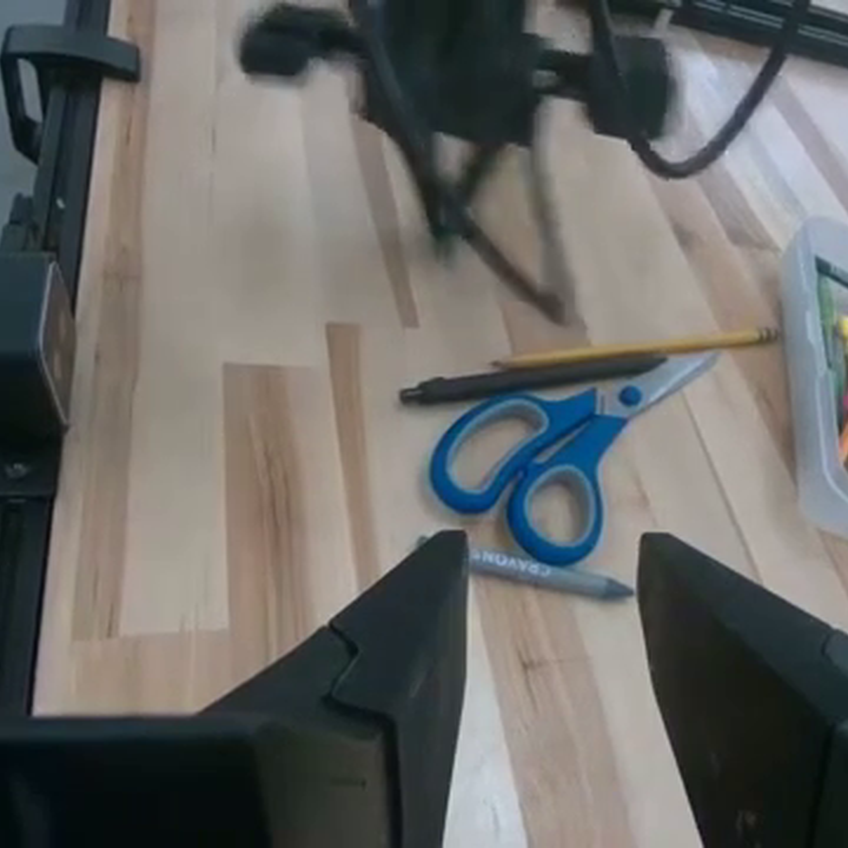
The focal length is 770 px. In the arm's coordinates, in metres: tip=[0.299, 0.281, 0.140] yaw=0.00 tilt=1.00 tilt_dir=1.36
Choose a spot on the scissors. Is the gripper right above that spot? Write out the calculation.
Scissors: pixel (578, 422)
Going straight down, the gripper lands at: (349, 772)
Gap right in the image ≈ 0.086 m
Gap up in the image ≈ 0.149 m
Image right, in the arm's axes = (cos(yaw), sin(yaw)) = (cos(0.00), sin(0.00)) = (1.000, 0.000)
Image up, in the arm's axes = (-sin(yaw), cos(yaw)) = (0.000, 1.000)
Move = gap right × image right + gap up × image up = 0.086 × (1.000, 0.000) + 0.149 × (0.000, 1.000) = (0.086, 0.149) m
Goal = tip + move = (0.299, 0.281) + (0.086, 0.149) = (0.385, 0.430) m
Distance to move = √(0.086² + 0.149²) = 0.172 m
Lined up (within 0.02 m)? 0.172 ≥ 0.02, so no
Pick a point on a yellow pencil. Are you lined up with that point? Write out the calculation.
Yellow pencil: pixel (750, 338)
Going straight down, the gripper lands at: (349, 772)
Gap right in the image ≈ 0.201 m
Gap up in the image ≈ 0.240 m
Image right, in the arm's axes = (cos(yaw), sin(yaw)) = (cos(0.00), sin(0.00)) = (1.000, 0.000)
Image up, in the arm's axes = (-sin(yaw), cos(yaw)) = (0.000, 1.000)
Move = gap right × image right + gap up × image up = 0.201 × (1.000, 0.000) + 0.240 × (0.000, 1.000) = (0.201, 0.240) m
Goal = tip + move = (0.299, 0.281) + (0.201, 0.240) = (0.500, 0.521) m
Distance to move = √(0.201² + 0.240²) = 0.313 m
Lined up (within 0.02 m)? 0.313 ≥ 0.02, so no
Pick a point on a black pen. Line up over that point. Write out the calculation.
Black pen: pixel (472, 387)
Going straight down, the gripper lands at: (349, 772)
Gap right in the image ≈ 0.037 m
Gap up in the image ≈ 0.159 m
Image right, in the arm's axes = (cos(yaw), sin(yaw)) = (cos(0.00), sin(0.00)) = (1.000, 0.000)
Image up, in the arm's axes = (-sin(yaw), cos(yaw)) = (0.000, 1.000)
Move = gap right × image right + gap up × image up = 0.037 × (1.000, 0.000) + 0.159 × (0.000, 1.000) = (0.037, 0.159) m
Goal = tip + move = (0.299, 0.281) + (0.037, 0.159) = (0.336, 0.440) m
Distance to move = √(0.037² + 0.159²) = 0.163 m
Lined up before moving (within 0.02 m)? 0.163 ≥ 0.02, so no
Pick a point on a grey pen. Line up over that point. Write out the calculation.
Grey pen: pixel (493, 564)
Going straight down, the gripper lands at: (349, 772)
Gap right in the image ≈ 0.047 m
Gap up in the image ≈ 0.077 m
Image right, in the arm's axes = (cos(yaw), sin(yaw)) = (cos(0.00), sin(0.00)) = (1.000, 0.000)
Image up, in the arm's axes = (-sin(yaw), cos(yaw)) = (0.000, 1.000)
Move = gap right × image right + gap up × image up = 0.047 × (1.000, 0.000) + 0.077 × (0.000, 1.000) = (0.047, 0.077) m
Goal = tip + move = (0.299, 0.281) + (0.047, 0.077) = (0.346, 0.358) m
Distance to move = √(0.047² + 0.077²) = 0.090 m
Lined up before moving (within 0.02 m)? 0.090 ≥ 0.02, so no
